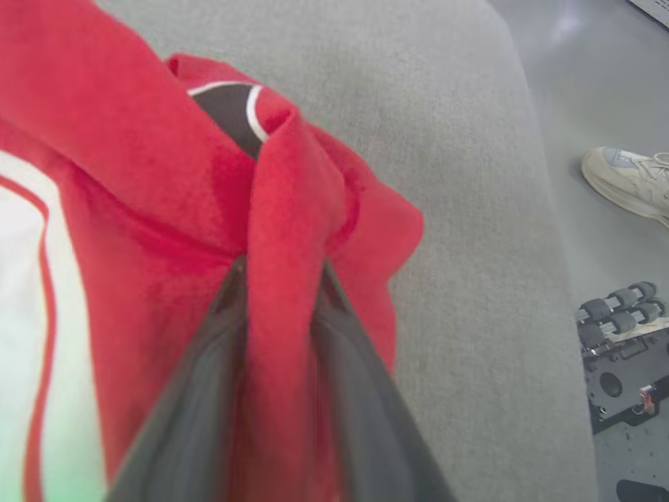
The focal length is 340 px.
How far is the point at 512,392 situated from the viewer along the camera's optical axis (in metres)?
0.16

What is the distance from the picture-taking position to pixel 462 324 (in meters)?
0.17

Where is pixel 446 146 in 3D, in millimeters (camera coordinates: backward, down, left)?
(-218, -65, -68)

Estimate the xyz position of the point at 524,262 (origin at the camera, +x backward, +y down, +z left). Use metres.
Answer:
(-0.198, 0.006, -0.102)

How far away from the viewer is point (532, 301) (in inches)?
7.36

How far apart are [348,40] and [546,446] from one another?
26.3cm

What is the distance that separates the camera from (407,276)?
0.550ft

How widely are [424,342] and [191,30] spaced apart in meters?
0.24

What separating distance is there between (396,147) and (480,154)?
0.06 meters

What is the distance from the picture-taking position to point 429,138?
0.22 meters

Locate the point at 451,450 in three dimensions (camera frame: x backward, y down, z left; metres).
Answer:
(-0.139, 0.078, -0.045)

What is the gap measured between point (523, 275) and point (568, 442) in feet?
0.26

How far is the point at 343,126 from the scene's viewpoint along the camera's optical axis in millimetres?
200

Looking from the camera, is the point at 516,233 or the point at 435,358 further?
the point at 516,233

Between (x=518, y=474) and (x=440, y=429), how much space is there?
3.7 centimetres

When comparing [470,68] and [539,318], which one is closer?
[539,318]

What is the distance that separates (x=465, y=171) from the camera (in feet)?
0.70

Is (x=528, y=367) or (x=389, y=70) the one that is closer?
(x=528, y=367)

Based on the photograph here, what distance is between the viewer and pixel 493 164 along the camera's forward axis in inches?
8.75

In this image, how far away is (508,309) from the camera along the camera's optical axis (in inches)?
7.07

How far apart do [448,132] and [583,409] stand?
0.539 feet

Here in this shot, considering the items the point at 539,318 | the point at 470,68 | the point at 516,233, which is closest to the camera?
the point at 539,318

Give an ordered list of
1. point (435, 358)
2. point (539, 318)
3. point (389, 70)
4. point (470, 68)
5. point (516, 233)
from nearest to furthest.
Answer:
point (435, 358)
point (539, 318)
point (516, 233)
point (389, 70)
point (470, 68)
